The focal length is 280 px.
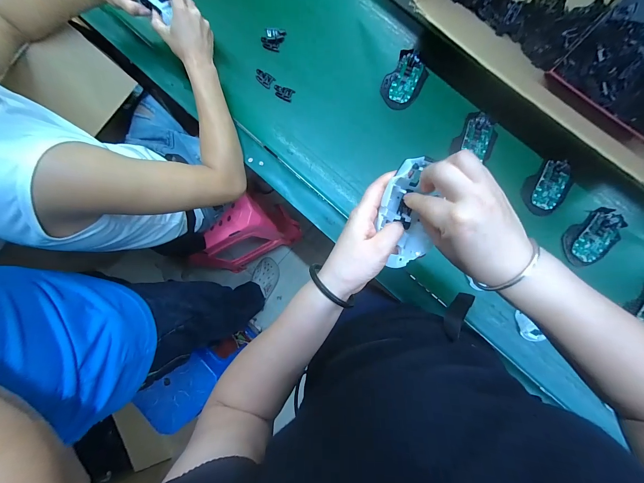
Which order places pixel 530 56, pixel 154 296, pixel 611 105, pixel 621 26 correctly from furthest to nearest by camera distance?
pixel 154 296, pixel 530 56, pixel 611 105, pixel 621 26

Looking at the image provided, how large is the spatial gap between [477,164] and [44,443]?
1.541ft

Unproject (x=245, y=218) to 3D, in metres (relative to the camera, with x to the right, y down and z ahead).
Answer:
(-0.241, -0.071, 0.874)

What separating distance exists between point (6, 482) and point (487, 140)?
2.535ft

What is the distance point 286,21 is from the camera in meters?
0.591

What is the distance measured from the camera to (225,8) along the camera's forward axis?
0.591 meters

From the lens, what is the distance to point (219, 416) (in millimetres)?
286

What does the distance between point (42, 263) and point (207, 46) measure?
94.5 centimetres

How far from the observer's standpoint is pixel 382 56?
56.8 centimetres

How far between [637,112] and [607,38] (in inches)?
5.12

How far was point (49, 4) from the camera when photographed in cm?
55.9

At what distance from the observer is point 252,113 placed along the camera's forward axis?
22.78 inches

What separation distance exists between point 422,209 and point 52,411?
0.541 meters

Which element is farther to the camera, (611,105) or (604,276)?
(604,276)

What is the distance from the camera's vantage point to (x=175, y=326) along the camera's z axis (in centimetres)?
62.0

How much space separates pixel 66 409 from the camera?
39.8 centimetres

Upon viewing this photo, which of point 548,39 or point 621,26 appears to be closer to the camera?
point 621,26

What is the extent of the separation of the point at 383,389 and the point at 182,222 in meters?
0.639

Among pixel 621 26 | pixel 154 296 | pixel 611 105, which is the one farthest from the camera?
pixel 154 296

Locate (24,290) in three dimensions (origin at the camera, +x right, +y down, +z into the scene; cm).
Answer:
(-44.4, 7.3, 41.2)

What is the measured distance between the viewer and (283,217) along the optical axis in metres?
1.247

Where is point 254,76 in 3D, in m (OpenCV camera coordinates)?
(-0.141, -0.346, 0.580)
